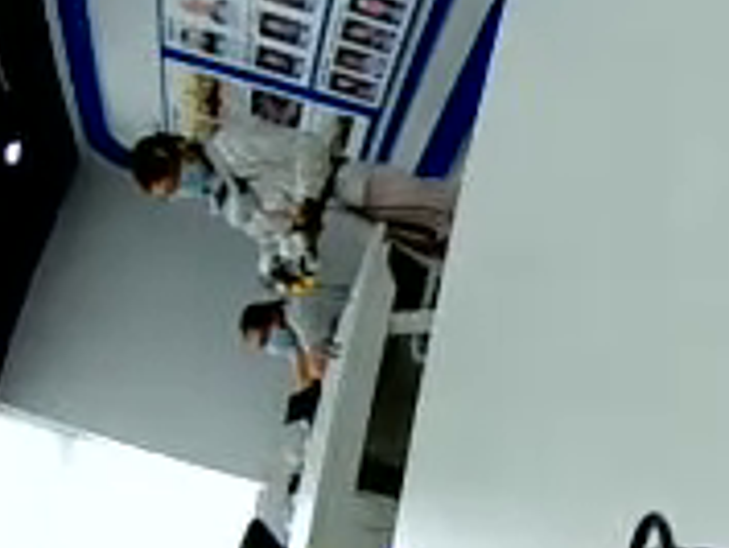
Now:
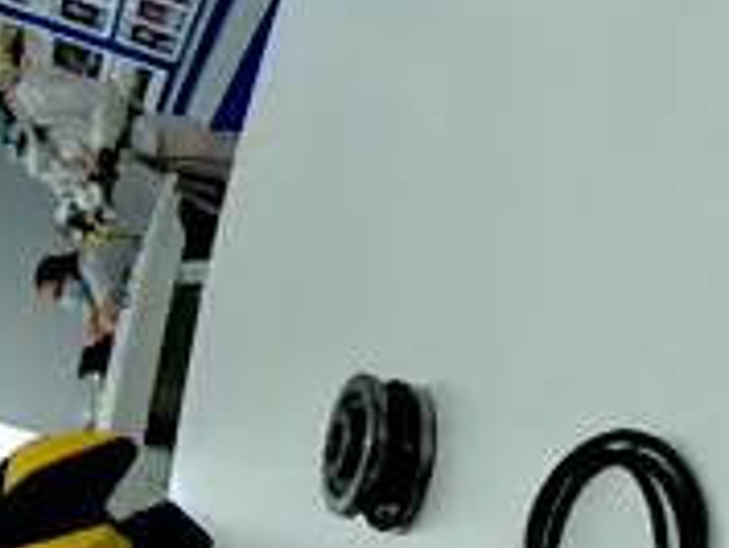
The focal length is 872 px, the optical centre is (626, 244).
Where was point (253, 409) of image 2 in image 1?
[498, 509]
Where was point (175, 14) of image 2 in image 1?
[374, 61]
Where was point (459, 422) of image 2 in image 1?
out of view
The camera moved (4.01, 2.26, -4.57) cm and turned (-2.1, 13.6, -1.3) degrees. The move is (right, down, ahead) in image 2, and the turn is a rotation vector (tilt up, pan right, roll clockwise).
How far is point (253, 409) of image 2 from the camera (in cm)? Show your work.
Match in image 1: (498, 509)
Lens distortion: too large to triangulate
Depth by eye ≈ 42.6 cm
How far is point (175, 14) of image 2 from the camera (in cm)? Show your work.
Match in image 1: (374, 61)
Lens distortion: too large to triangulate
Depth by eye ≈ 302.7 cm
